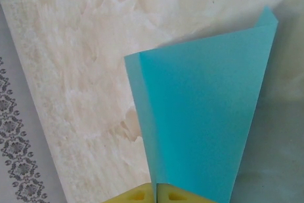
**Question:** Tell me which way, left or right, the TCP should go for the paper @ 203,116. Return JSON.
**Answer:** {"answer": "right"}

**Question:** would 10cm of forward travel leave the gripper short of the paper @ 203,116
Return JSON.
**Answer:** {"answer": false}

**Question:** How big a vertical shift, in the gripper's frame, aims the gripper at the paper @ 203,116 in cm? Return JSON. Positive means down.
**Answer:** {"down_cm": -0.6}

